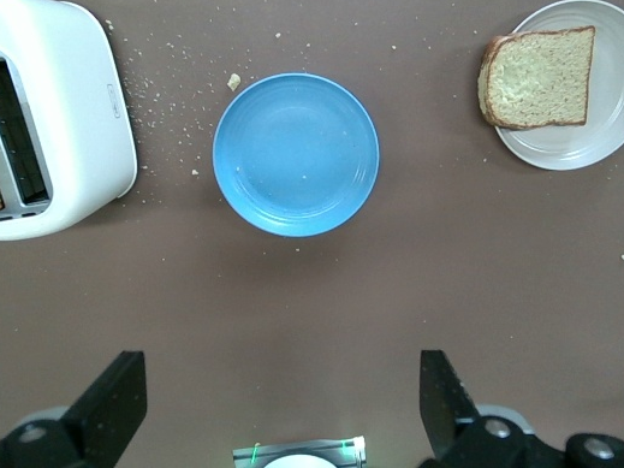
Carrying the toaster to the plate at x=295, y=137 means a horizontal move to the right in the frame.
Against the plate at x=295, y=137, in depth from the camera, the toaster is closer.
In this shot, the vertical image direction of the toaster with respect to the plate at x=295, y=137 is up.
